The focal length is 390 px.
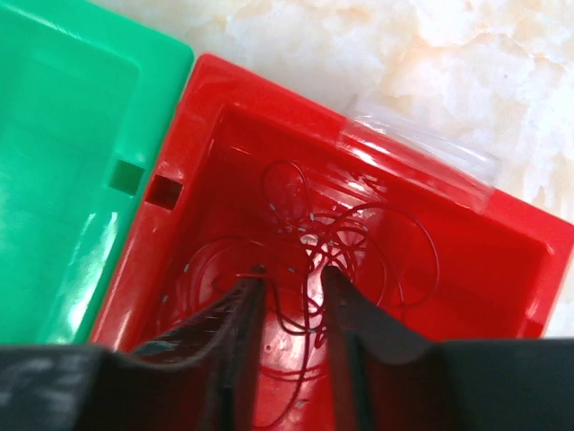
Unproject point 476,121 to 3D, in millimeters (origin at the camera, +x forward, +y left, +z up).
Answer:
(187, -94, 46)

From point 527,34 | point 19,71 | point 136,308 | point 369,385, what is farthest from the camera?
point 527,34

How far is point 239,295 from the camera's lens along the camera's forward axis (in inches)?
4.27

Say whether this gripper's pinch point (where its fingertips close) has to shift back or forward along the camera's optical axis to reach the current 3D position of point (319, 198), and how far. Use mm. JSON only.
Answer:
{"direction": "forward", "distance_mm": 26}

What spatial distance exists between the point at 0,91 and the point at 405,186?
158 millimetres

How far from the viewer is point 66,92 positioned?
159 mm

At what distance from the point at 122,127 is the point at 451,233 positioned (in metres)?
0.10

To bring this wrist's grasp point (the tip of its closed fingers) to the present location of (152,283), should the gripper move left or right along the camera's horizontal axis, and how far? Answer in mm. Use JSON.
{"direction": "left", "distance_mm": 36}

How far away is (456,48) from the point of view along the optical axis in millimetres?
183

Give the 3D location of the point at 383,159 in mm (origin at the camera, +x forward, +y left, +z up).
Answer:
(100, -25, 15)

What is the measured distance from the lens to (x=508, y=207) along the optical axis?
0.351 feet

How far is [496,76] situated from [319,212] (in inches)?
4.42

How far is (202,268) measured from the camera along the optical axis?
0.17m

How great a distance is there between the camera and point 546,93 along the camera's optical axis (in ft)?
0.63

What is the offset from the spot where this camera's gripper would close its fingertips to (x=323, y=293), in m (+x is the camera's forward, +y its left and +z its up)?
(0.026, -0.013, -0.014)

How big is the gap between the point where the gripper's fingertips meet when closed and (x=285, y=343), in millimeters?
49

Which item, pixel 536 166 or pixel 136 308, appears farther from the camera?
pixel 536 166

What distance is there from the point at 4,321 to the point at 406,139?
0.17 meters

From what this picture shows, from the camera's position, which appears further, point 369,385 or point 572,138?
point 572,138

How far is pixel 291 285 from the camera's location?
0.582ft

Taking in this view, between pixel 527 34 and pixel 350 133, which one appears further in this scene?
pixel 527 34

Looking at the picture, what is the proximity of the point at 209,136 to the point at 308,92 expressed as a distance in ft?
0.31

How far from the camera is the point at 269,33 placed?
6.74 inches

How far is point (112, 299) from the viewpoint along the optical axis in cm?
9.3

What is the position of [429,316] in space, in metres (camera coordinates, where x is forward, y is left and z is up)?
(0.148, -0.056, -0.039)

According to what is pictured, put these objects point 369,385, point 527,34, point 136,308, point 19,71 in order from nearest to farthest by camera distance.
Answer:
point 369,385
point 136,308
point 19,71
point 527,34

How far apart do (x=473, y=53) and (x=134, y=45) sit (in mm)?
161
